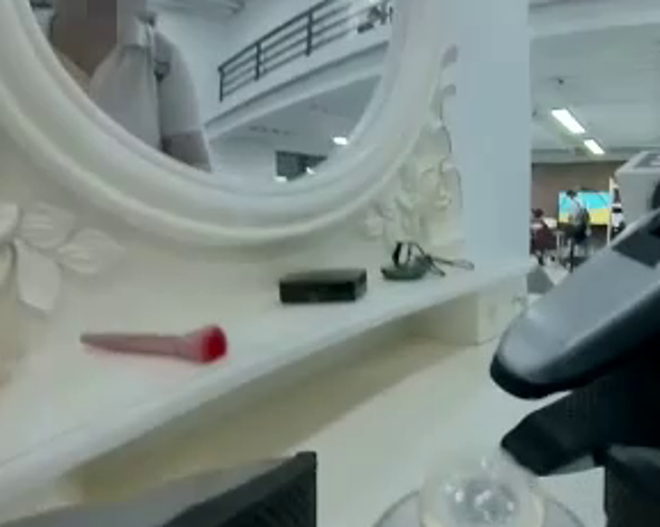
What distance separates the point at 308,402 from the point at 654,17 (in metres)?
3.142

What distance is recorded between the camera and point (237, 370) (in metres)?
0.174

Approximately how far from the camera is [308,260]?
0.339 meters

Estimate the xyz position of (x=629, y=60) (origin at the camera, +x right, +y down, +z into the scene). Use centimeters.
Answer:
(250.5, -196.5, 208.0)

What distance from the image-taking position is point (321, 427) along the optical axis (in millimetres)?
257

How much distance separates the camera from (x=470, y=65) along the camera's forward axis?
52.4cm

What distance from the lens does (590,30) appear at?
6.029ft

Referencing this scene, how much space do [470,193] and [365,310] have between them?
40.2 cm

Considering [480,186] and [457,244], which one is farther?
[480,186]

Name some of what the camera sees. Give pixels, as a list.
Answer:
- ornate oval mirror (179, 14)

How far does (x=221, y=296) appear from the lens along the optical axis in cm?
28.6

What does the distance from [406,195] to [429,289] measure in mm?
163

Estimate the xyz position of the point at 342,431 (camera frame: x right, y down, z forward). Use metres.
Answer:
(0.004, 0.125, 0.246)

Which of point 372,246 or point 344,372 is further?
point 372,246

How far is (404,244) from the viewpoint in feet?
1.329

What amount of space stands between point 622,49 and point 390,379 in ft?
11.195

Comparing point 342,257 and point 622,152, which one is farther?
point 622,152

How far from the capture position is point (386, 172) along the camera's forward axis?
15.32 inches
